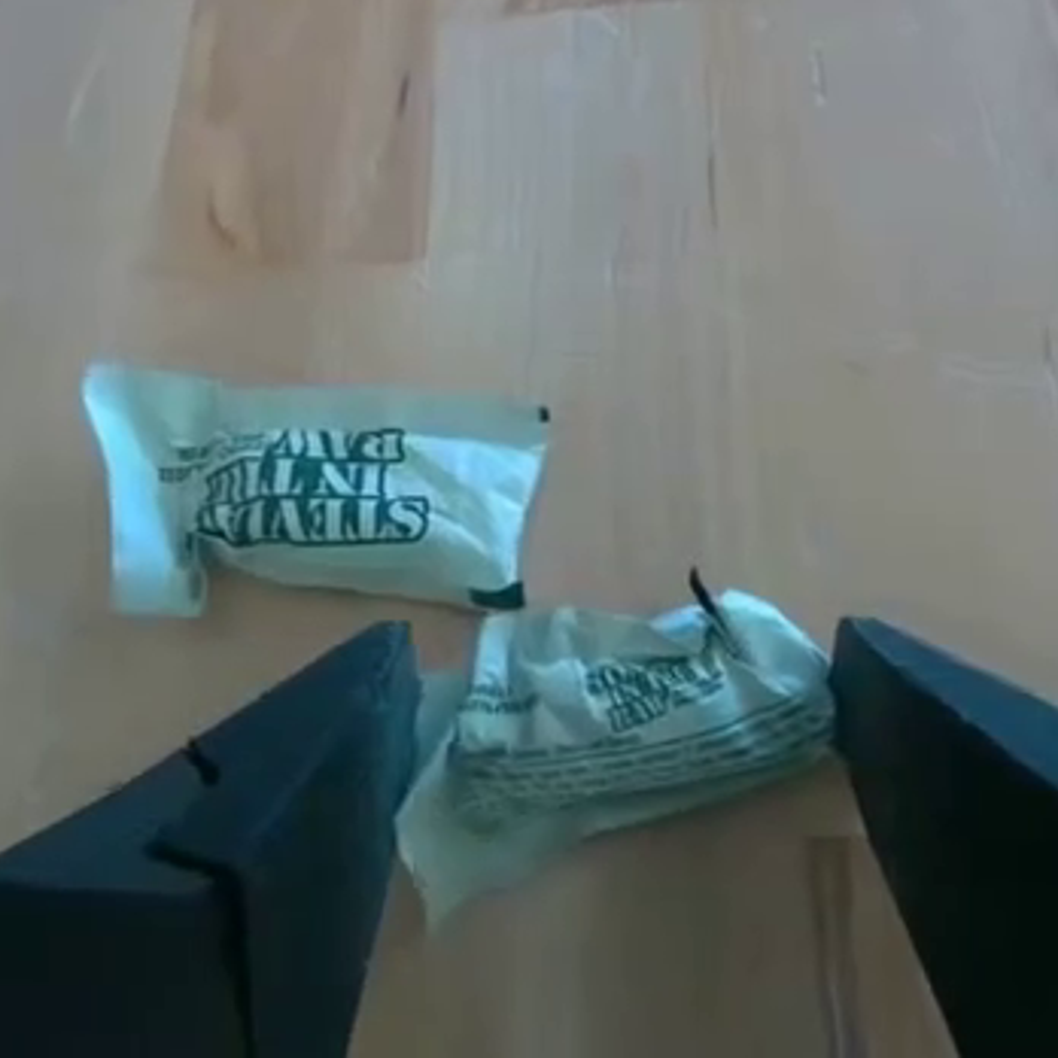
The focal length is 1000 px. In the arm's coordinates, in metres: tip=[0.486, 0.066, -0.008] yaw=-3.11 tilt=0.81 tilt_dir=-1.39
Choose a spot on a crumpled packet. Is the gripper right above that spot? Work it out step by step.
Crumpled packet: at (621, 709)
Spot straight below the gripper: (648, 680)
Error right in the picture ≈ -0.003 m
Error up in the picture ≈ -0.005 m
Picture right, in the arm's axes = (cos(yaw), sin(yaw)) = (cos(-3.11), sin(-3.11)) = (-1.000, -0.032)
Picture up, in the arm's axes = (-sin(yaw), cos(yaw)) = (0.032, -1.000)
Move = error right × picture right + error up × picture up = -0.003 × (-1.000, -0.032) + (-0.005) × (0.032, -1.000) = (0.003, 0.005) m
Goal = tip + move = (0.486, 0.066) + (0.003, 0.005) = (0.489, 0.071) m
Distance to move = √(0.003² + 0.005²) = 0.006 m
Lined up (within 0.02 m)? 0.006 < 0.02, so yes
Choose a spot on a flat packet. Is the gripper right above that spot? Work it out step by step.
Flat packet: at (317, 487)
Spot straight below the gripper: (648, 680)
Error right in the picture ≈ -0.037 m
Error up in the picture ≈ 0.021 m
Picture right, in the arm's axes = (cos(yaw), sin(yaw)) = (cos(-3.11), sin(-3.11)) = (-1.000, -0.032)
Picture up, in the arm's axes = (-sin(yaw), cos(yaw)) = (0.032, -1.000)
Move = error right × picture right + error up × picture up = -0.037 × (-1.000, -0.032) + 0.021 × (0.032, -1.000) = (0.038, -0.020) m
Goal = tip + move = (0.486, 0.066) + (0.038, -0.020) = (0.524, 0.046) m
Distance to move = √(0.038² + (-0.020)²) = 0.043 m
Lined up (within 0.02 m)? 0.043 ≥ 0.02, so no
